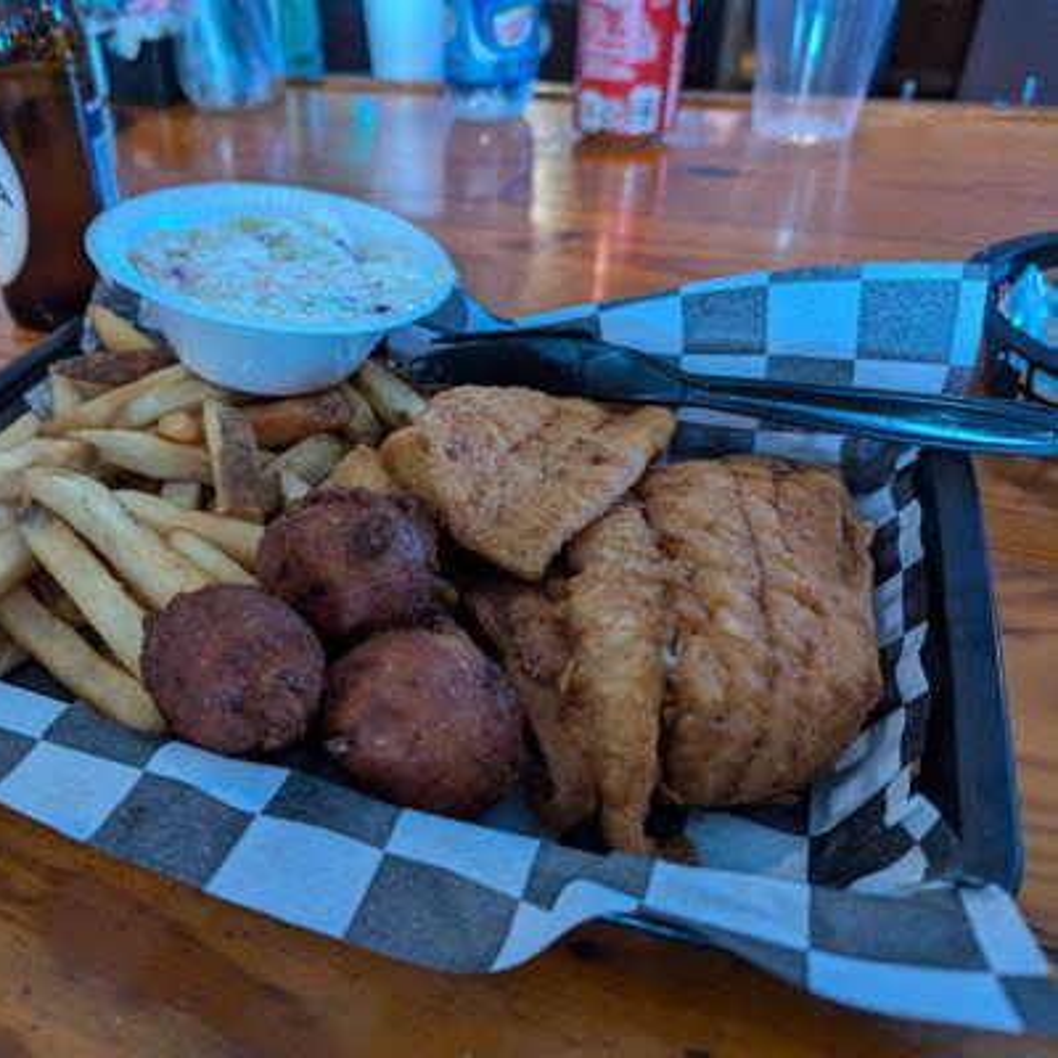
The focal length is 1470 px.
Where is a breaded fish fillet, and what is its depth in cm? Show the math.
Location: (617, 667)
Edge pixels: (614, 509), (625, 850)
Span in pixels = √((625 - 614)² + (850 - 509)²) = 341 px
True span ≈ 8.5 cm
Depth = focal length · true span / span in pixels = 1470 · 8.5 / 341 = 36.6 cm
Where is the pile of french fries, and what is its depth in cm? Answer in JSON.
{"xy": [78, 514], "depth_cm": 40.5}
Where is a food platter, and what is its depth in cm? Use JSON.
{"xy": [956, 617], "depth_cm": 37.1}
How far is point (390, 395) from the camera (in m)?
0.476
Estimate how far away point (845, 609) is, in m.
0.384
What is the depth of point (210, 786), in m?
0.346
